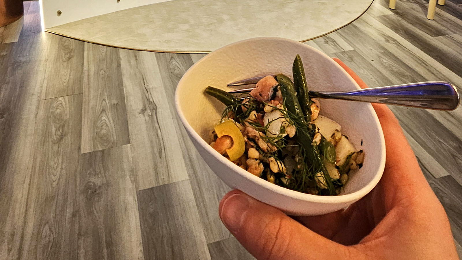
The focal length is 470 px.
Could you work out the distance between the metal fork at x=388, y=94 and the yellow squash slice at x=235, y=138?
98 millimetres
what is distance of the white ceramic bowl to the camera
344 millimetres
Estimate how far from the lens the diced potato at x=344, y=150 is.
316 millimetres
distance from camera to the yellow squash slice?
302 millimetres
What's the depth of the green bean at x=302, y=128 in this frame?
305 millimetres
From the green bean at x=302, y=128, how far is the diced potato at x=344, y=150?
34 millimetres
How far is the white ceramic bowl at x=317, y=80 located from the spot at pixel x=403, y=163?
84 millimetres
